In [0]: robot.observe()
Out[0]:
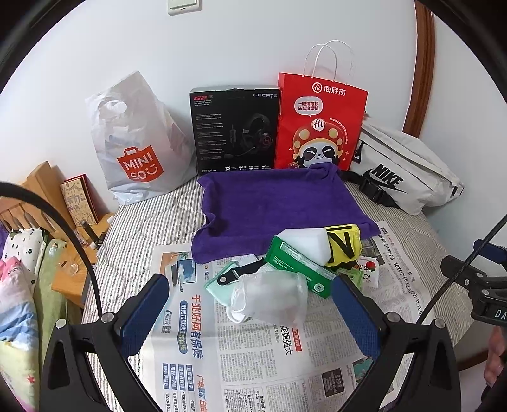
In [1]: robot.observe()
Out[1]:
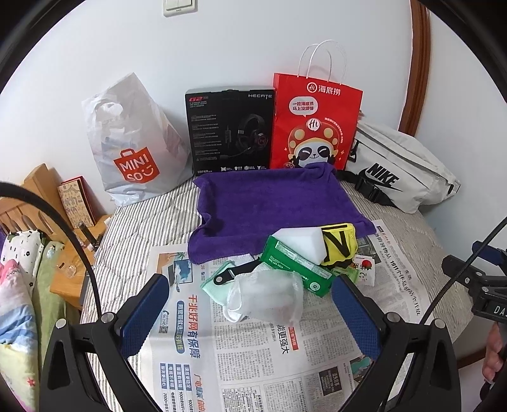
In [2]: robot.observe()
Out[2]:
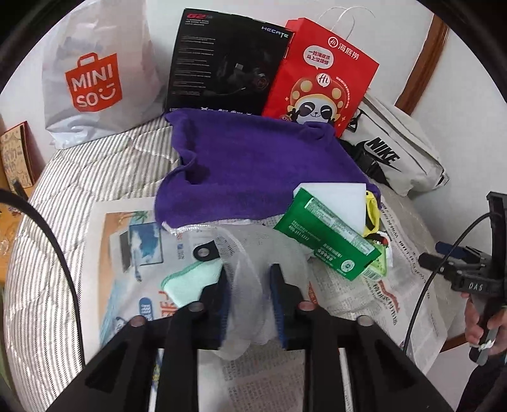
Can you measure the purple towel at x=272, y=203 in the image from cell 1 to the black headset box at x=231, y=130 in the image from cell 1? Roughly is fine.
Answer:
about 207 mm
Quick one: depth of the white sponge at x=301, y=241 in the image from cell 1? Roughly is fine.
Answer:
about 280 mm
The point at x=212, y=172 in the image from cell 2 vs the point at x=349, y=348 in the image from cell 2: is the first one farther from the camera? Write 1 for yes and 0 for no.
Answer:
1
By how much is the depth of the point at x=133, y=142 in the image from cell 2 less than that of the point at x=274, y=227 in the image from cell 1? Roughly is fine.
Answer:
130 mm
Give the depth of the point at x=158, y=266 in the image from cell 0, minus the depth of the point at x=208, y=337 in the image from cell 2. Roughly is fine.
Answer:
264 mm
